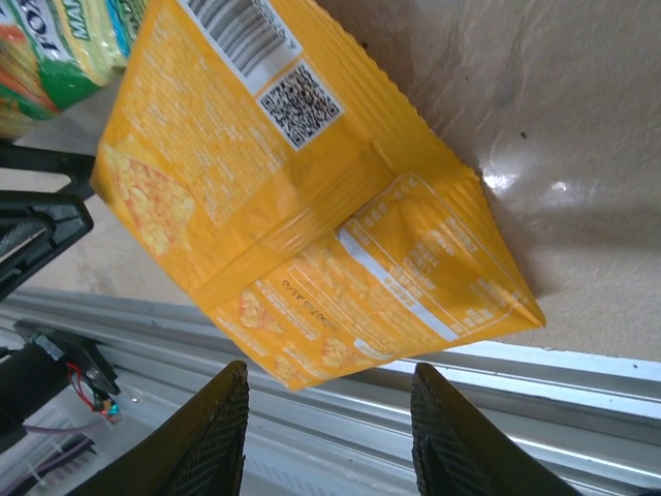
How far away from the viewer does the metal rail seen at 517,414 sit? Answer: 5.8 in
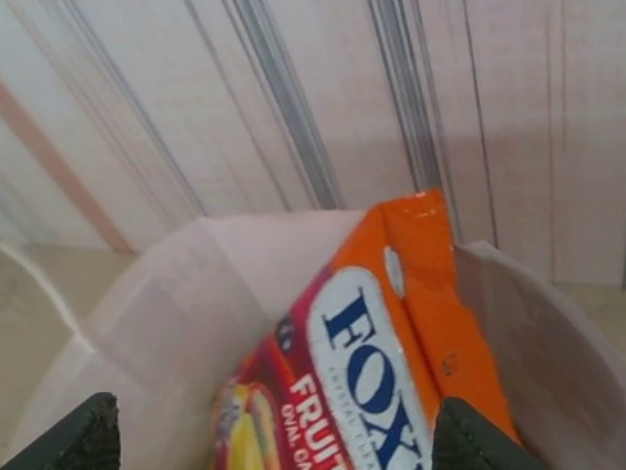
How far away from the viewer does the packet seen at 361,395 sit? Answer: 7.8 in
